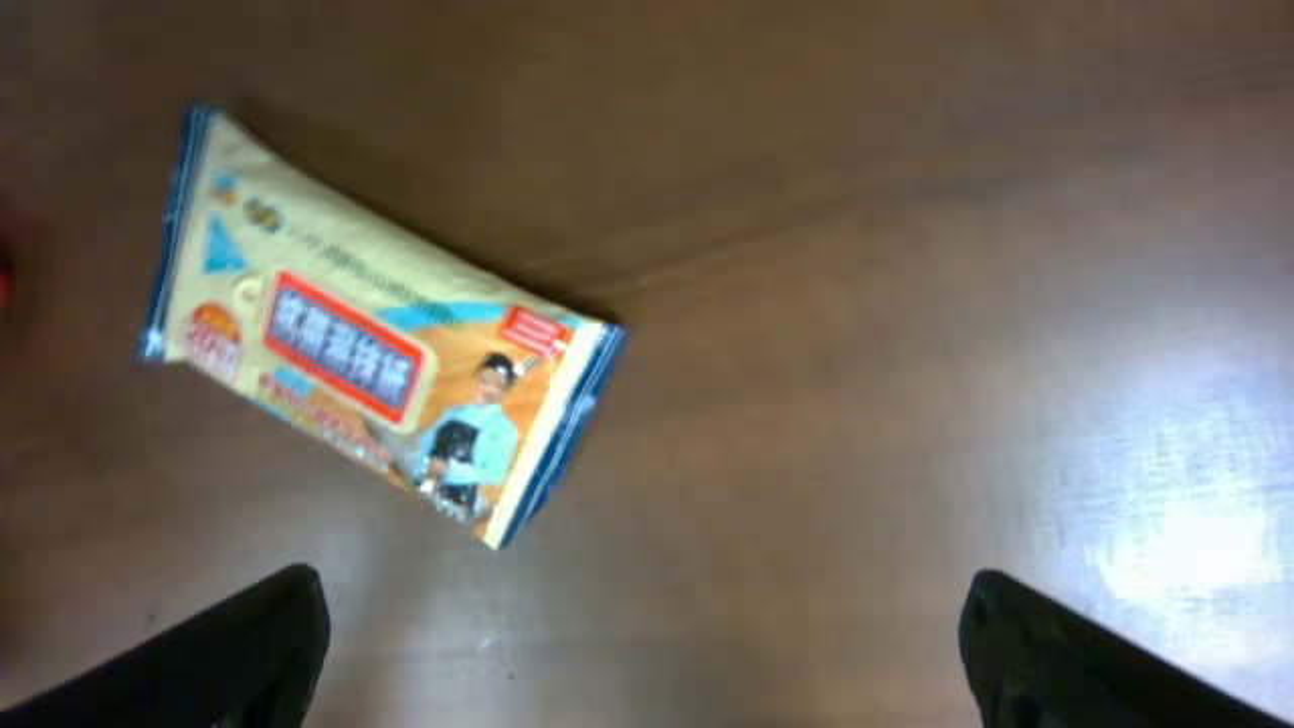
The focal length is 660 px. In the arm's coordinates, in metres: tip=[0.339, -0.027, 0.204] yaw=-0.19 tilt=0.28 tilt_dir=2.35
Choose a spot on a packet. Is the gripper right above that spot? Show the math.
Packet: at (425, 365)
Going straight down, the gripper lands at: (755, 316)
Error right in the image ≈ -0.147 m
Error up in the image ≈ -0.023 m
Image right, in the arm's axes = (cos(yaw), sin(yaw)) = (cos(-0.19), sin(-0.19)) = (0.982, -0.189)
Image up, in the arm's axes = (-sin(yaw), cos(yaw)) = (0.189, 0.982)
Move = error right · image right + error up · image up = -0.147 · (0.982, -0.189) + (-0.023) · (0.189, 0.982) = (-0.149, 0.005) m
Goal = tip + move = (0.339, -0.027) + (-0.149, 0.005) = (0.190, -0.022) m
Distance to move = √((-0.149)² + 0.005²) = 0.149 m
Lined up (within 0.02 m)? 0.149 ≥ 0.02, so no
